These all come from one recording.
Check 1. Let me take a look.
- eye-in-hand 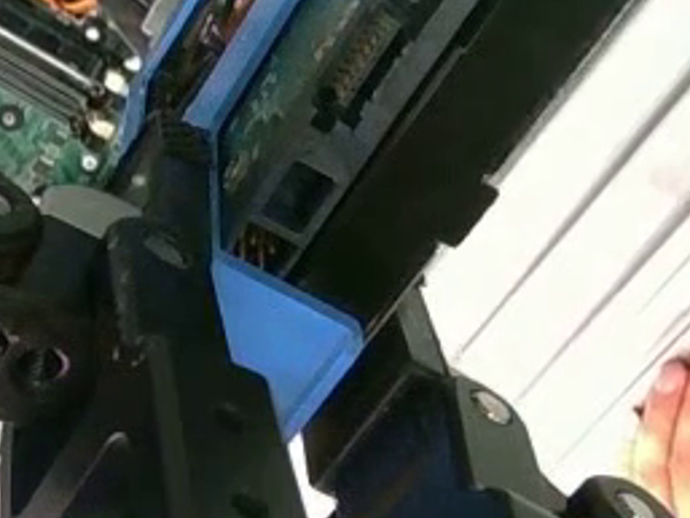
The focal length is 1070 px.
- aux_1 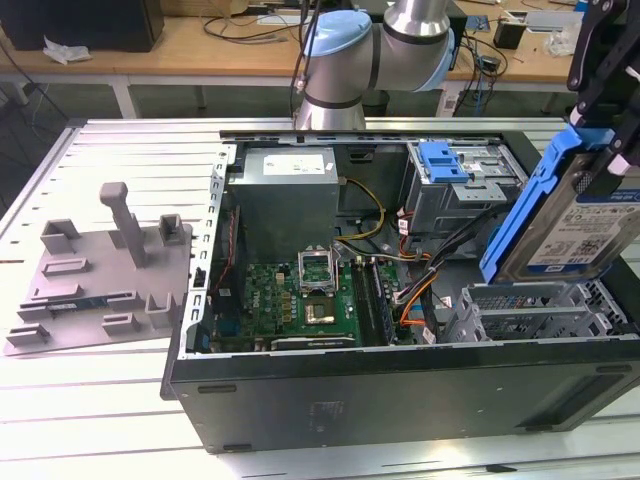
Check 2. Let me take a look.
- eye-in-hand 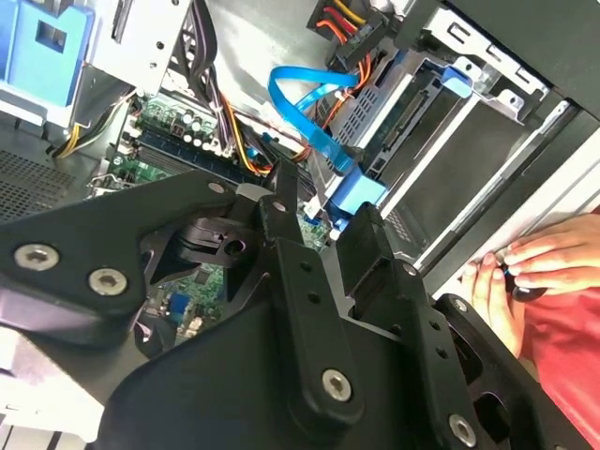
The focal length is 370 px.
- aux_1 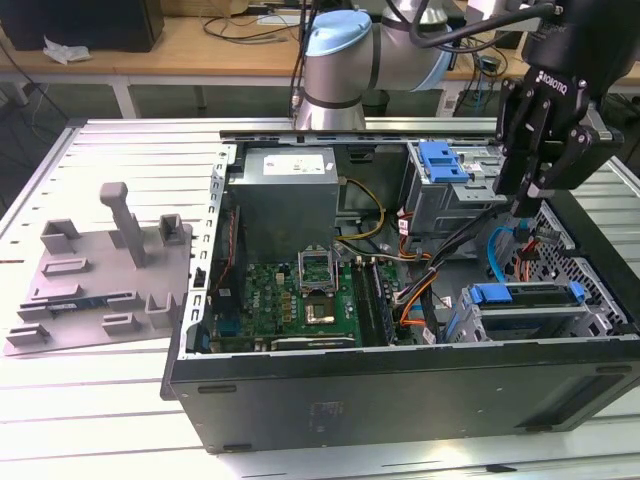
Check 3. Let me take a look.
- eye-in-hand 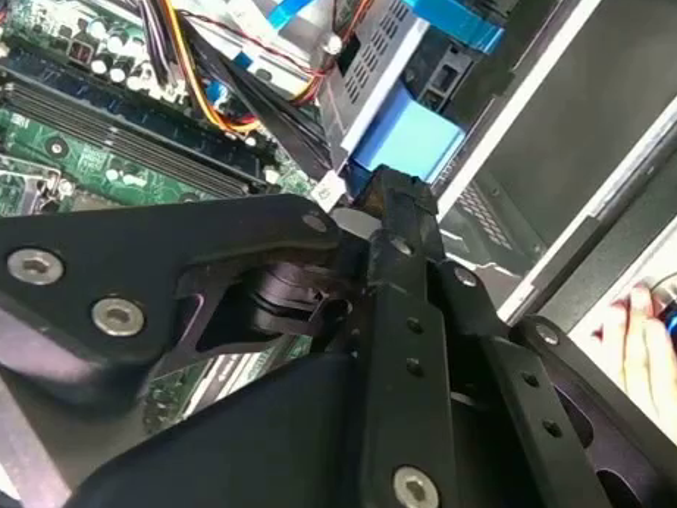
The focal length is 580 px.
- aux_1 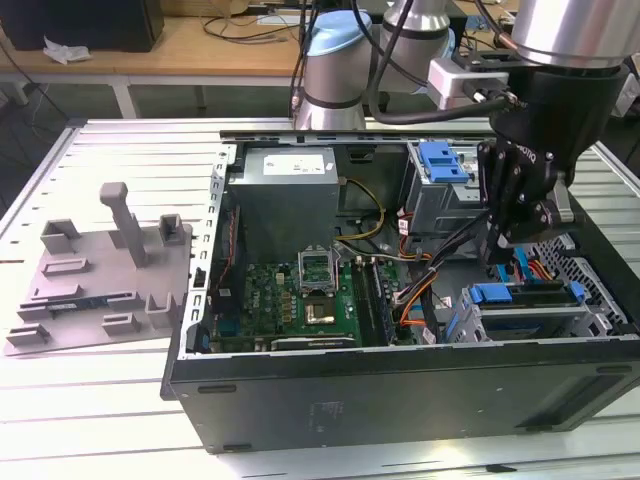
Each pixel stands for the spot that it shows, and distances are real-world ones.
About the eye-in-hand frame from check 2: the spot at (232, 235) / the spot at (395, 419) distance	6.5 centimetres
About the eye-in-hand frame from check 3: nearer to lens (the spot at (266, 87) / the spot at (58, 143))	the spot at (266, 87)
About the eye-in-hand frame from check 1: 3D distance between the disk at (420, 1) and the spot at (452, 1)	0.4 centimetres
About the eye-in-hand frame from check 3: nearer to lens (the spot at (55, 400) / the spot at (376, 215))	the spot at (55, 400)
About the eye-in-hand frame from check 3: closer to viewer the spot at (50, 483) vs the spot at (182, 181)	the spot at (50, 483)
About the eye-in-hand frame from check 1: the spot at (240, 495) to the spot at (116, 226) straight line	4.5 centimetres
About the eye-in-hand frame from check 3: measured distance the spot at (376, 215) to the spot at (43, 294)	8.3 centimetres
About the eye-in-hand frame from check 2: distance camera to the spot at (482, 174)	25.9 centimetres
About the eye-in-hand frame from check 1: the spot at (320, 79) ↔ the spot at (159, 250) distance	2.9 centimetres
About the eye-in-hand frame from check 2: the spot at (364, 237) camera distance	14.3 centimetres
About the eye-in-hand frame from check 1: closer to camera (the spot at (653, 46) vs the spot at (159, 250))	the spot at (159, 250)
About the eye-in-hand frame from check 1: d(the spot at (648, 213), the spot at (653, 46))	7.8 centimetres
